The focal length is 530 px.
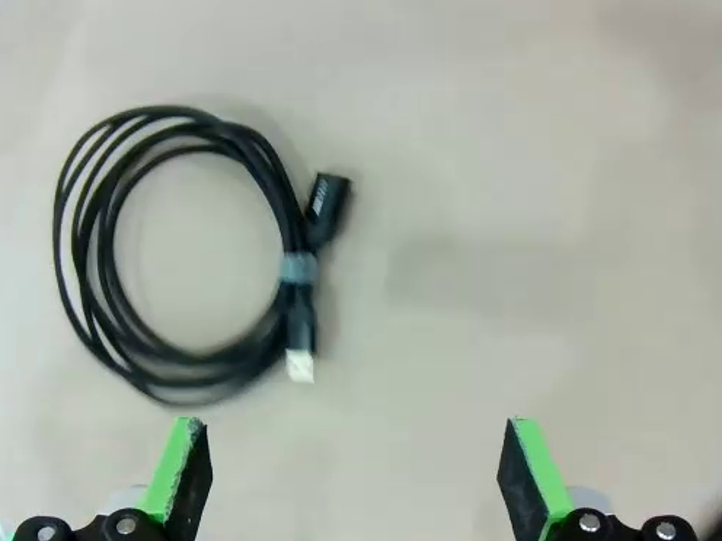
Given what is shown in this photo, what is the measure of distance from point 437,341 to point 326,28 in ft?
0.534

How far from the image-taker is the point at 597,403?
22.2 centimetres

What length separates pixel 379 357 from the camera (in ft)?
0.816

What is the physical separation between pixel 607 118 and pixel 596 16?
5.0cm

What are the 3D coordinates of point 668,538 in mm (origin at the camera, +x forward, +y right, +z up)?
(87, 65, -55)

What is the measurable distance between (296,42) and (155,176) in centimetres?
10.7

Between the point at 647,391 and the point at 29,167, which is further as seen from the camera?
the point at 29,167

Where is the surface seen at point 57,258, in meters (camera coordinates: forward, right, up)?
(0.290, -0.188, 0.009)

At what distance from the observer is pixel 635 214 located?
21.3cm

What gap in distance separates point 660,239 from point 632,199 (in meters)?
0.022

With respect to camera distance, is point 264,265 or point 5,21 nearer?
point 264,265

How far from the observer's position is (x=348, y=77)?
0.801ft

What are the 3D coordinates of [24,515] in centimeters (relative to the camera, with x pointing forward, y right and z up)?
(33.4, -27.4, -19.8)

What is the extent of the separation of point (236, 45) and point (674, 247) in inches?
9.43

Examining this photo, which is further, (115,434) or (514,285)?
(115,434)

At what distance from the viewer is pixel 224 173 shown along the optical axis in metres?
0.265

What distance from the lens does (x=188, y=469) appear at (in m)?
0.118

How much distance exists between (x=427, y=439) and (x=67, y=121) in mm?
289

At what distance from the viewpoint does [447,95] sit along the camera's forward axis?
23.2 cm

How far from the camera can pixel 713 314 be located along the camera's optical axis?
0.673 ft

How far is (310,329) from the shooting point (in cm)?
24.0
